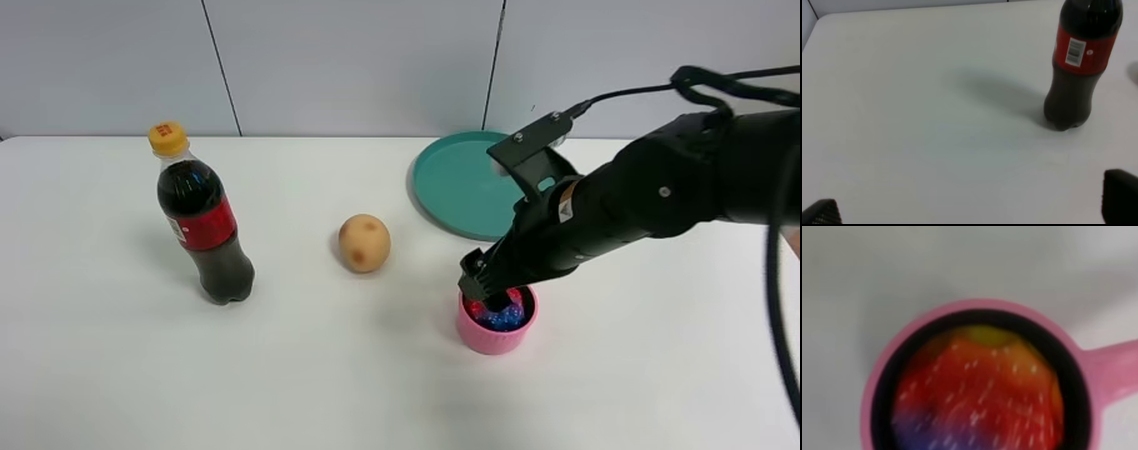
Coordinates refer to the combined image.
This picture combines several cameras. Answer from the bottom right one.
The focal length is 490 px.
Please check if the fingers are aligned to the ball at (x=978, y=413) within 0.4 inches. Nope
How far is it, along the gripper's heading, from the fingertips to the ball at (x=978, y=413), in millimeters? 40
